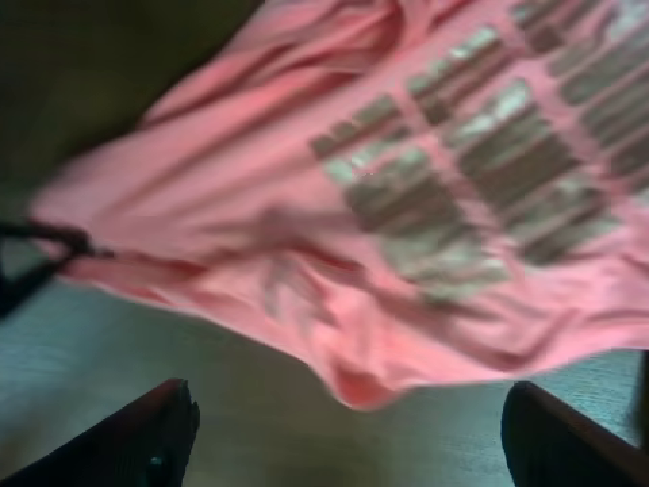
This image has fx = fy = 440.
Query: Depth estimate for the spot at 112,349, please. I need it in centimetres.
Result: Roughly 36.6 centimetres.
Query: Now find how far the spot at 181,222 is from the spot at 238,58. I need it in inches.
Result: Around 4.8 inches, point to point.
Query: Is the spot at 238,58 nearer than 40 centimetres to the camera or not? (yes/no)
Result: yes
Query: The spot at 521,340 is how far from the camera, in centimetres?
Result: It's roughly 29.3 centimetres from the lens.
